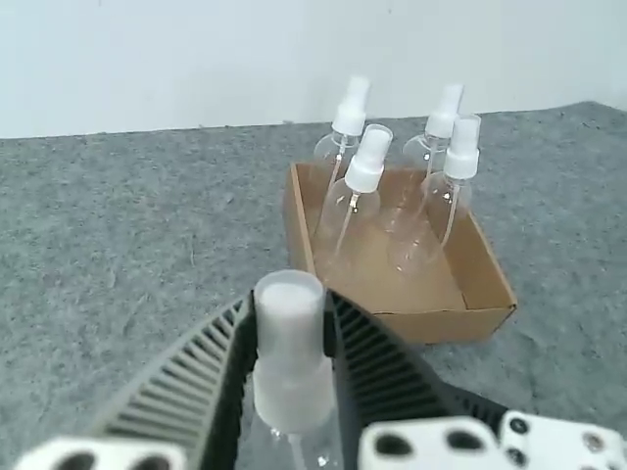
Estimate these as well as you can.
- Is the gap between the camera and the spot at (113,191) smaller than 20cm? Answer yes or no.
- No.
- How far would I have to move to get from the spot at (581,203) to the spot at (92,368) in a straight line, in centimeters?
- Around 42.5cm, point to point.
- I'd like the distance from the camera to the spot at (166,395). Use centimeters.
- I'd estimate 8.7cm.
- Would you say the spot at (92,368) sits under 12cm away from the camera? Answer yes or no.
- No.
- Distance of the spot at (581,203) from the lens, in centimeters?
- Close to 41.1cm.
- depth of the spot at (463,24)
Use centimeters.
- Approximately 47.8cm.
